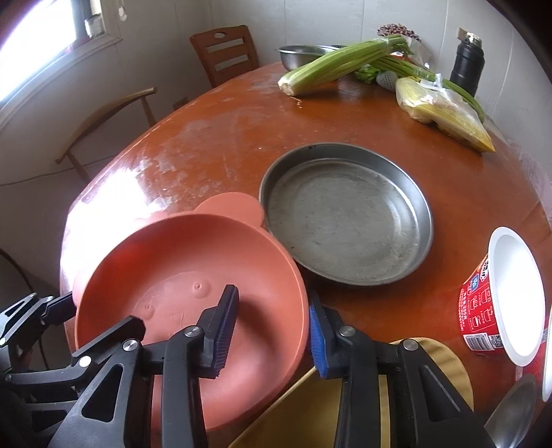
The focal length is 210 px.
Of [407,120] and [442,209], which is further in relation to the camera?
[407,120]

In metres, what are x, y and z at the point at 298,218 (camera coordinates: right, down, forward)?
(0.020, -0.013, 0.161)

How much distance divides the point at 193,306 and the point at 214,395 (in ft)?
0.193

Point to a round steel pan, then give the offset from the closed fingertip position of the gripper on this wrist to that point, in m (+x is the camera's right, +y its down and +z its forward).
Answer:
[345,213], offset (0.057, -0.054, 0.034)

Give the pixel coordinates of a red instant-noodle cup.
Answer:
(499, 296)

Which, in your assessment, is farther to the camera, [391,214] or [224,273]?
[391,214]

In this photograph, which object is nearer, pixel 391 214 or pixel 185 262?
pixel 185 262

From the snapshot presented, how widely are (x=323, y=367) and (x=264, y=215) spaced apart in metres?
0.096

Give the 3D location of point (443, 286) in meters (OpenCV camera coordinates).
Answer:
(0.136, 0.040, 0.125)

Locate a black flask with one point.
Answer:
(468, 64)

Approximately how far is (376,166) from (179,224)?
0.183m

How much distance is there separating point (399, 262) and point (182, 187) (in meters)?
0.201

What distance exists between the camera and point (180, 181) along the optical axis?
0.647ft

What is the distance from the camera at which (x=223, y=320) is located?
0.088m

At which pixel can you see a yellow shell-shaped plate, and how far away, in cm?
[310,407], 8.8 cm

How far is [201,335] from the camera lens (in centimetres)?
7.5

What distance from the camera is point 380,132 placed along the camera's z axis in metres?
0.238

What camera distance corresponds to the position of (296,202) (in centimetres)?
16.9

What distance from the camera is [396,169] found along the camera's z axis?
0.175 metres

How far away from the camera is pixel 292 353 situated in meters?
0.092

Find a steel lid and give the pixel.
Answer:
(514, 417)

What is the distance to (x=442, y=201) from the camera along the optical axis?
17.1 cm
